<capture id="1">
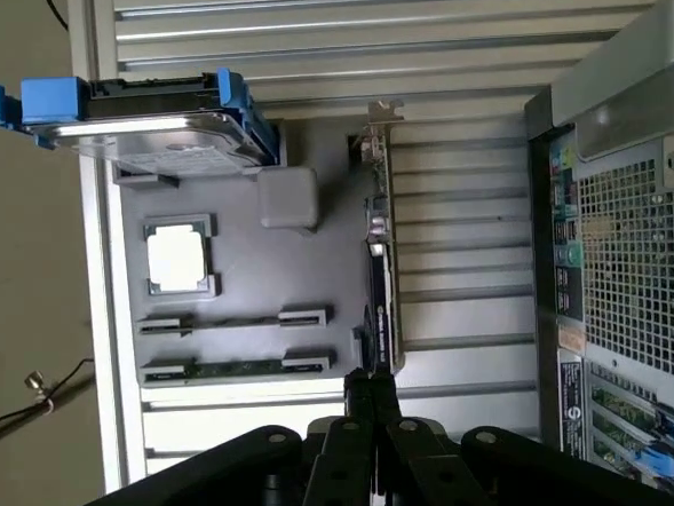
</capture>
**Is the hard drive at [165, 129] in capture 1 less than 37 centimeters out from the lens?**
yep

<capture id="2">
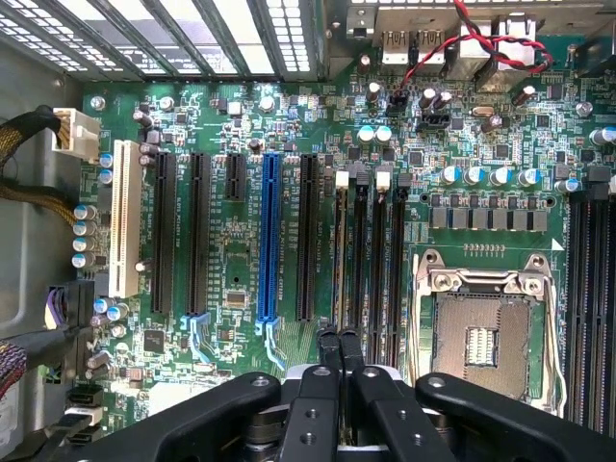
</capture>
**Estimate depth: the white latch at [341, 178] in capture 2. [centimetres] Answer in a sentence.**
The white latch at [341, 178] in capture 2 lies at roughly 19.1 centimeters from the camera.

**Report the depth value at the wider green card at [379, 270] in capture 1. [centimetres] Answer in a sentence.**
The z-distance from the camera to the wider green card at [379, 270] in capture 1 is 28.0 centimeters.

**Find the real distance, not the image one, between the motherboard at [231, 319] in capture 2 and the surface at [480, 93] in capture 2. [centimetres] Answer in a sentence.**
The real-world distance between the motherboard at [231, 319] in capture 2 and the surface at [480, 93] in capture 2 is approximately 18.6 centimeters.

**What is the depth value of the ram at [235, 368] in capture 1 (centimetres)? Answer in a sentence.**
The distance from the camera to the ram at [235, 368] in capture 1 is 34.6 centimeters.

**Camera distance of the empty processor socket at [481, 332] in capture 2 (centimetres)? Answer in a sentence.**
The camera sees the empty processor socket at [481, 332] in capture 2 at a depth of 20.2 centimeters.

